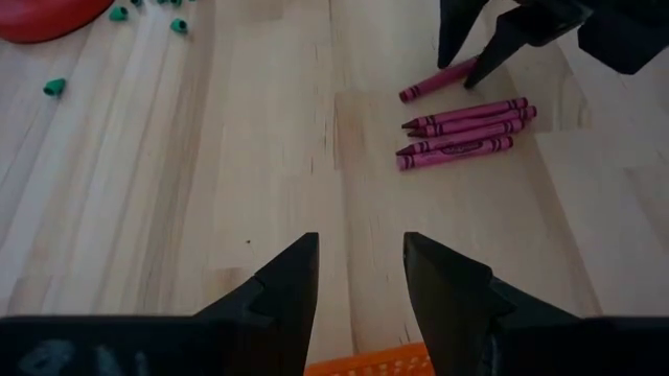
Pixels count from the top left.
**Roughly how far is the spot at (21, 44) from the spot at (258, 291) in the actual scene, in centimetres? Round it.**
47 centimetres.

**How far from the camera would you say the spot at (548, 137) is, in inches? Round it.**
9 inches.

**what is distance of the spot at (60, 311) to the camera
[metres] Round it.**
0.22 metres.

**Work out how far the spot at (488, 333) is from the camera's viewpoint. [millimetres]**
60 millimetres.

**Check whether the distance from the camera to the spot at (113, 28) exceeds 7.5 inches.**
Yes.

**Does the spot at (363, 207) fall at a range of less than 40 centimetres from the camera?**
Yes.

